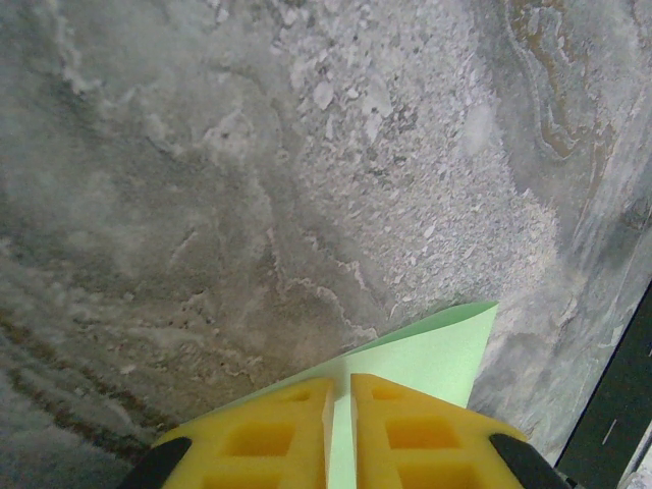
(1) Find the distance between the surface at 370,350 and the camera.
Solution: It's roughly 9.7 cm from the lens.
(2) Is the surface at 366,226 in excess of 11 cm from the lens? Yes or no?
Solution: No
(3) I'd like the distance from the camera to the surface at 561,405.
Solution: It's roughly 27.3 cm from the lens.
(4) Depth reading at the surface at 590,365?
Solution: 28.6 cm from the camera.
